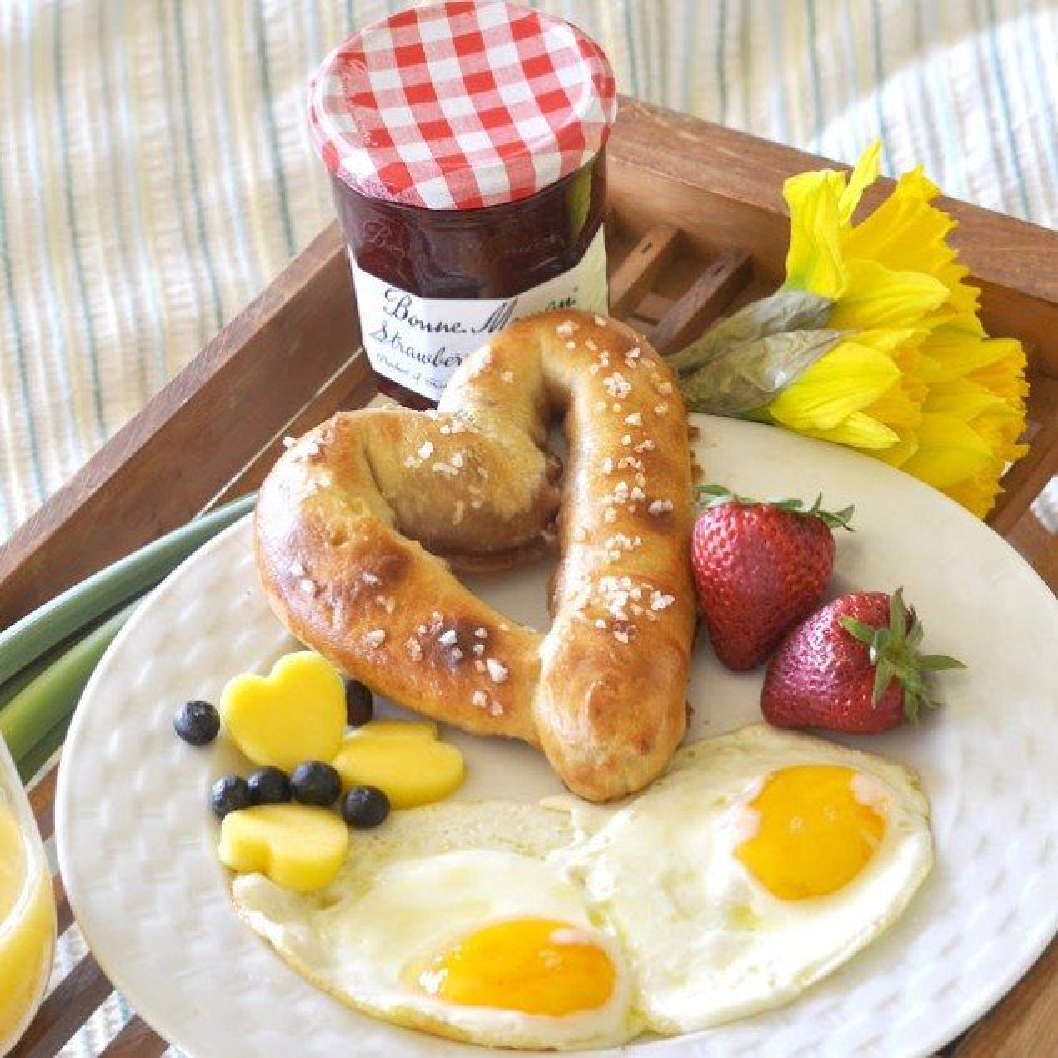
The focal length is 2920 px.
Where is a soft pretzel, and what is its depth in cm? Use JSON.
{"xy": [499, 519], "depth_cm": 81.0}
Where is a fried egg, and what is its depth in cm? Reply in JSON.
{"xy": [457, 932], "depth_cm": 71.6}
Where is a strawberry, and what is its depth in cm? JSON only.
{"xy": [852, 667], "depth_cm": 75.4}
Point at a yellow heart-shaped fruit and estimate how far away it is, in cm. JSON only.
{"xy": [285, 843], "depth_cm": 73.8}
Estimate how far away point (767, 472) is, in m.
0.84
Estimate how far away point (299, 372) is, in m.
0.93
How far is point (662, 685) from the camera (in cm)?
75.6
